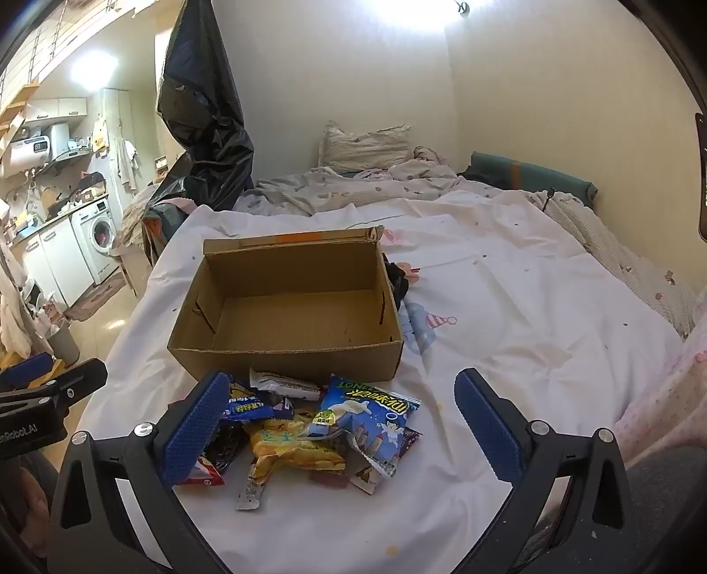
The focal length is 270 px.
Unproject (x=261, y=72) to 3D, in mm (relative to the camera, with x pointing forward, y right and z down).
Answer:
(1254, -515, -1420)

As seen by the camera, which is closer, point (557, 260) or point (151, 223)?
point (557, 260)

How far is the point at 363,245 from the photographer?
397 millimetres

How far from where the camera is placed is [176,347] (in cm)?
28.8

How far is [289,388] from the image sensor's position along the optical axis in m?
0.28

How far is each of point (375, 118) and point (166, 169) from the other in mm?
2947

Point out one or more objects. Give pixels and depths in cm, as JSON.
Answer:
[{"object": "white sheet", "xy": [508, 309], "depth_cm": 37.9}, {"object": "crumpled quilt", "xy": [336, 190], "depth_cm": 106.3}, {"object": "snack packets", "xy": [309, 431], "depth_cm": 21.7}, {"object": "pillow", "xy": [363, 146], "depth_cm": 147.3}, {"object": "open cardboard box", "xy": [292, 309], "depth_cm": 43.6}]

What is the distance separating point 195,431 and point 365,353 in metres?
0.22

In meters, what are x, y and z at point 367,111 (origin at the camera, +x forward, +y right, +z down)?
(1.467, 0.165, -1.185)

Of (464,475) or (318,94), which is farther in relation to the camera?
(318,94)

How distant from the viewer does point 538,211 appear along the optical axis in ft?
1.95

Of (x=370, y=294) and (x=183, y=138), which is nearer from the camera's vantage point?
(x=370, y=294)

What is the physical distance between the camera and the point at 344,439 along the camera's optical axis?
8.78 inches

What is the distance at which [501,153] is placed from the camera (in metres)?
1.22

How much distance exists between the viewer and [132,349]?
1.271 ft

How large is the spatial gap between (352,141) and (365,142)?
0.264 ft

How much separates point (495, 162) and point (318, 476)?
1.55 metres

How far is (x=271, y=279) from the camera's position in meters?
0.43
